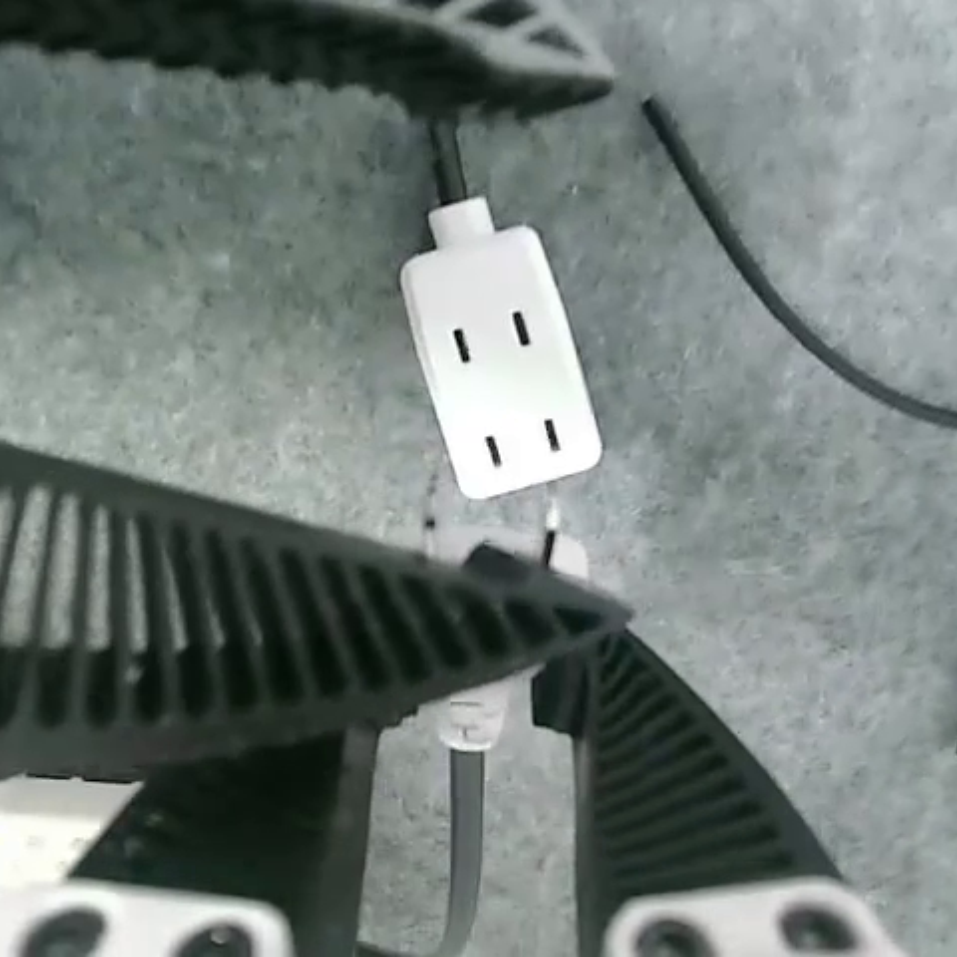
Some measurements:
Q: How long would the outlet block be if I held it up to a ruler (m)?
A: ~0.056 m.
Q: will need to grip the outlet block, how wide is it
Use m.
A: ~0.029 m.
Q: Can you estimate how far the outlet block at (499, 389) is from the two-prong plug at (477, 710) (m)?
A: ~0.075 m.
